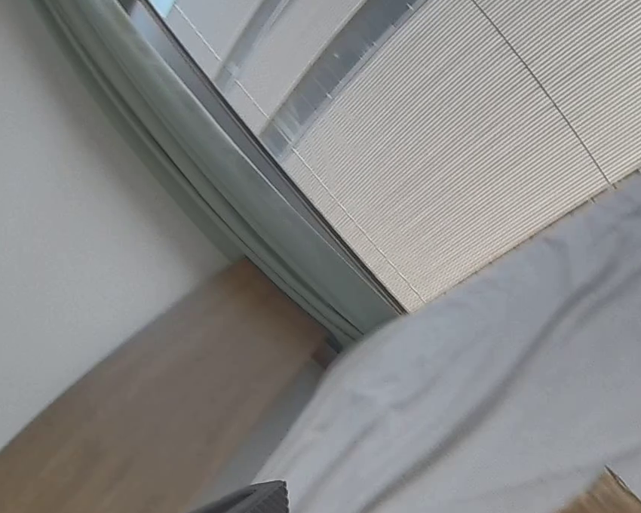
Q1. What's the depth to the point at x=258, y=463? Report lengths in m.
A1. 1.007 meters

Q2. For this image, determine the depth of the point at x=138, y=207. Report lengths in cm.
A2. 134.5 centimeters

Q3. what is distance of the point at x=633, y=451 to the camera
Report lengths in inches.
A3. 8.3 inches

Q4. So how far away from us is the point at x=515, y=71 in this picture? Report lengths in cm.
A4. 81.6 centimeters

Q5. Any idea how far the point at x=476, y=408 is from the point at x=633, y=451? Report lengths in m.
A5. 0.240 meters

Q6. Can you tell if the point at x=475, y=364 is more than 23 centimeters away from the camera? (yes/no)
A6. yes

